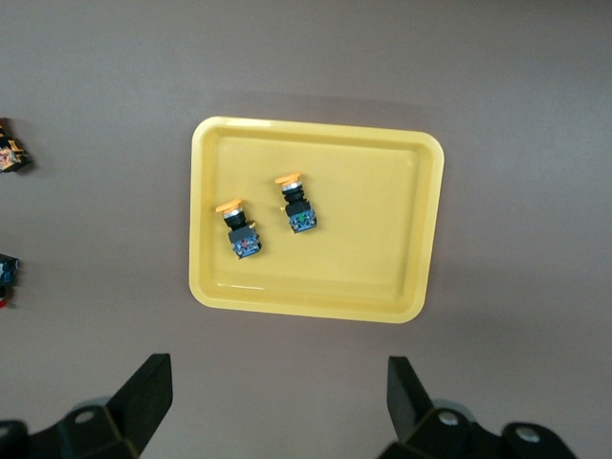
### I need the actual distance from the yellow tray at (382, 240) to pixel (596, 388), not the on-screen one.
About 15.8 in, straight-line.

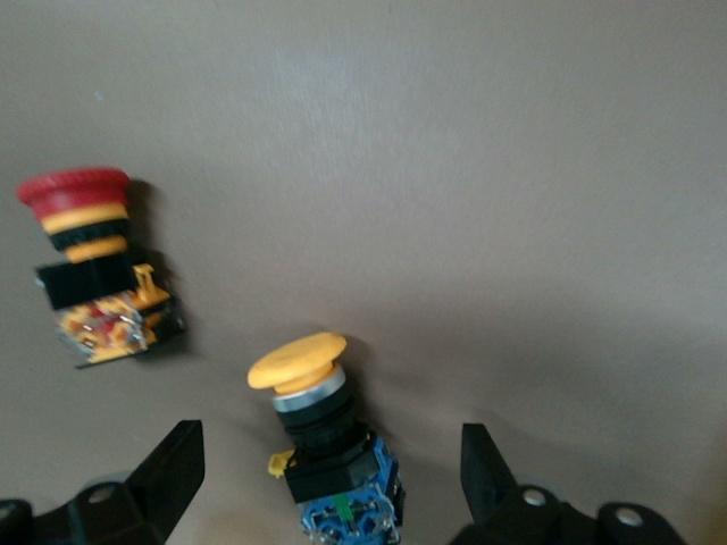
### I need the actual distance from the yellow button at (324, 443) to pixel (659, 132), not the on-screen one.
About 6.4 in, straight-line.

